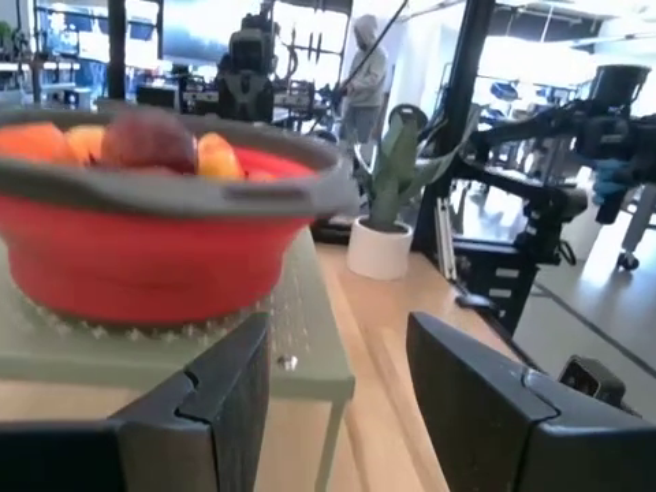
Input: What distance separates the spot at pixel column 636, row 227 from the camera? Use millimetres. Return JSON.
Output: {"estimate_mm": 3689}
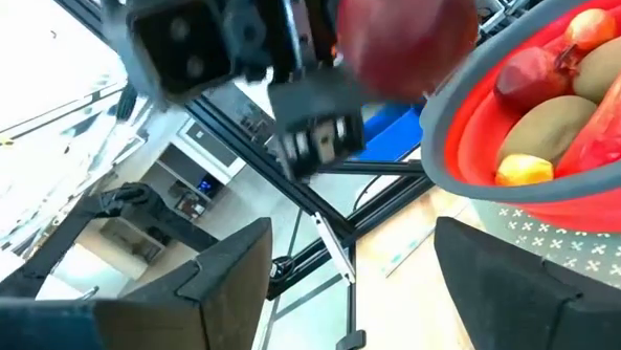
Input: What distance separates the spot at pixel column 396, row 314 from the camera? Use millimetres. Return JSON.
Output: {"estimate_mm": 481}
